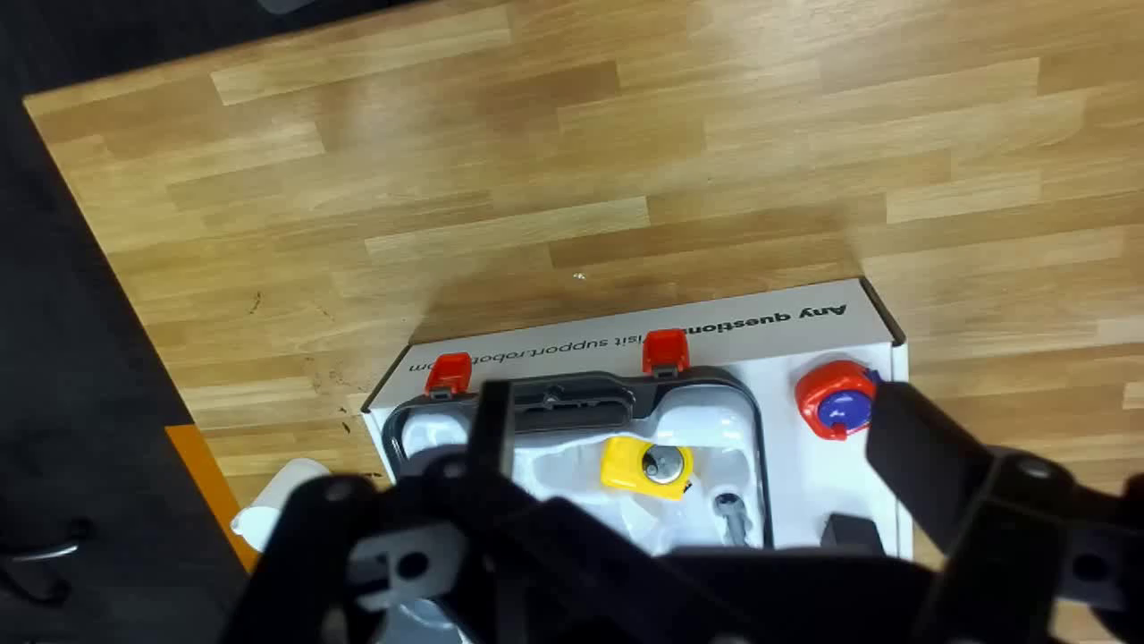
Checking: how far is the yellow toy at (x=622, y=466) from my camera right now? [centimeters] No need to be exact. 48 centimeters.
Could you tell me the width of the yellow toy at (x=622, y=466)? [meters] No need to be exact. 0.04 meters.
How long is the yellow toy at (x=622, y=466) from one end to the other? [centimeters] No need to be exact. 7 centimeters.
